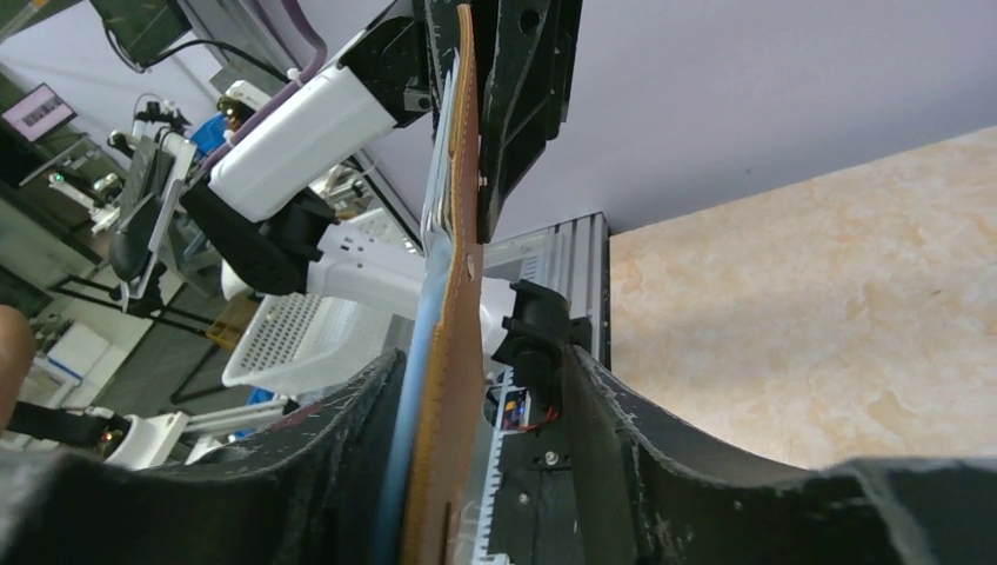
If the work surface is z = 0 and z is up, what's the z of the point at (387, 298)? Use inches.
9.2
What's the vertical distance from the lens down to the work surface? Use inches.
18.6
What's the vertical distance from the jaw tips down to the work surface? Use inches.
14.7
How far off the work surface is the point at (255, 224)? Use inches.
13.9
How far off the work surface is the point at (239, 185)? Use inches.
15.3
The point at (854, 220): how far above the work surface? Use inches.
0.0
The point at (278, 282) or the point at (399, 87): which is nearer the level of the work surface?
point at (278, 282)
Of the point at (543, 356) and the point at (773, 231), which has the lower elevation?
point at (773, 231)
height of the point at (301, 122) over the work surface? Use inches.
15.9
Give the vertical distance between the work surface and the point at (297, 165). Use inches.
14.9
